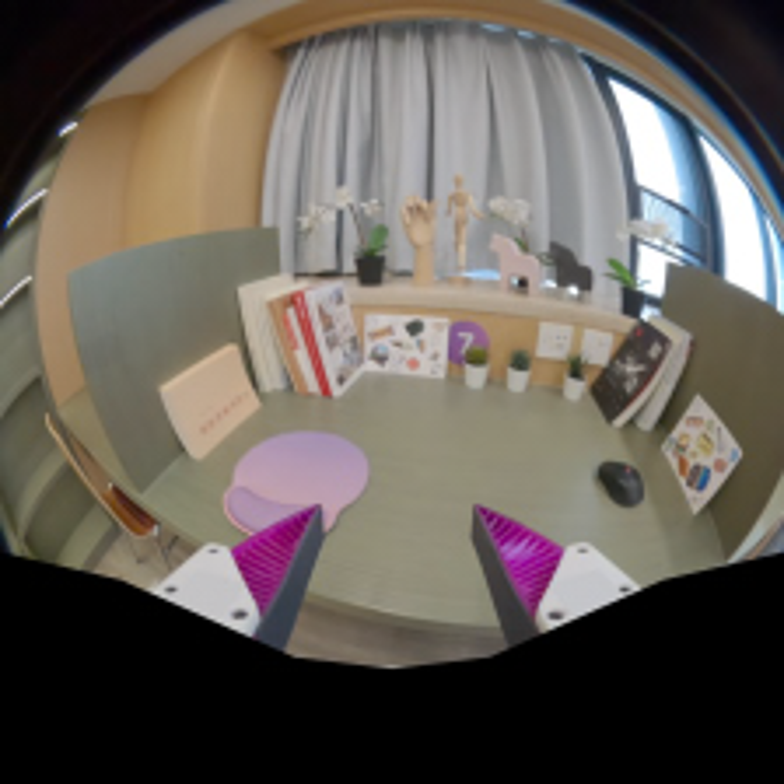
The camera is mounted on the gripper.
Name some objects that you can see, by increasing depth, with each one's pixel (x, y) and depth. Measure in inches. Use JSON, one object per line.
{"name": "black computer mouse", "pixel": [621, 481], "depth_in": 14.5}
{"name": "purple mouse pad", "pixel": [295, 470], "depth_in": 18.5}
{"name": "book", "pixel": [624, 386], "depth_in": 21.6}
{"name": "book", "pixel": [299, 302], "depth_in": 23.7}
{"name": "book", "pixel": [278, 306], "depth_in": 24.3}
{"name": "small potted plant", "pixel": [575, 365], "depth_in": 24.9}
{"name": "book", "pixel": [302, 358], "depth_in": 26.0}
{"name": "small potted plant", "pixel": [519, 358], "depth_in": 26.6}
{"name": "wooden mannequin figure", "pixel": [418, 218], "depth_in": 26.6}
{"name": "white orchid plant", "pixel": [516, 215], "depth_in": 27.1}
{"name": "pink horse figurine", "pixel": [512, 260], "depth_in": 27.1}
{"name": "book", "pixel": [337, 341], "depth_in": 27.3}
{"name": "book", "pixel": [267, 365], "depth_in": 27.4}
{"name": "small potted plant", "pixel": [474, 362], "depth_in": 28.1}
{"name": "wooden mannequin figure", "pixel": [460, 201], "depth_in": 28.4}
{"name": "white orchid plant", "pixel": [376, 239], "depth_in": 30.1}
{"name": "book", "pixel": [400, 344], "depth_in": 30.3}

